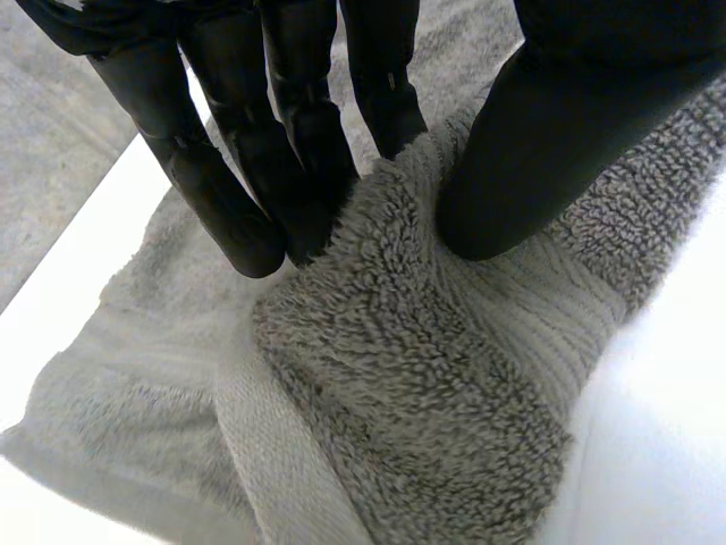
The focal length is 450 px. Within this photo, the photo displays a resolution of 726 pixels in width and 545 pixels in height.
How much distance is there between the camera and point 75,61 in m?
0.489

